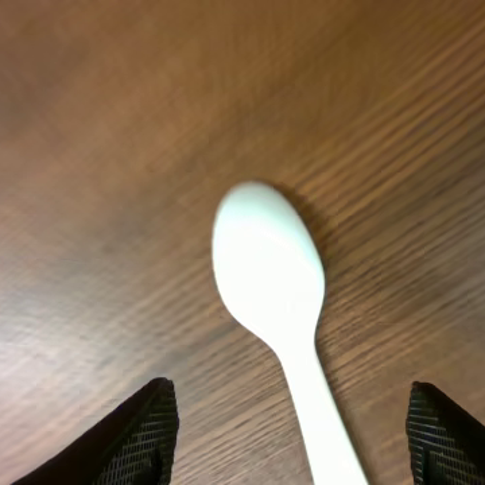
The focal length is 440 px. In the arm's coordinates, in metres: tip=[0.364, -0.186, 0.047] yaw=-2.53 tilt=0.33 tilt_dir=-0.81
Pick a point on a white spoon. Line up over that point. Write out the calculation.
White spoon: pixel (274, 291)
Where the gripper would land: (299, 330)
Error right in the image: about -0.007 m
Error up in the image: about 0.014 m
Image right, in the arm's axes = (cos(yaw), sin(yaw)) = (cos(-2.53), sin(-2.53)) = (-0.819, -0.574)
Image up, in the arm's axes = (-sin(yaw), cos(yaw)) = (0.574, -0.819)
Move = error right * image right + error up * image up = -0.007 * (-0.819, -0.574) + 0.014 * (0.574, -0.819) = (0.014, -0.007) m
New position = tip + move = (0.364, -0.186) + (0.014, -0.007) = (0.378, -0.193) m
Length of the move = sqrt(0.014^2 + (-0.007)^2) = 0.016 m
Lined up already (within 0.02 m)? 0.016 < 0.02, so yes
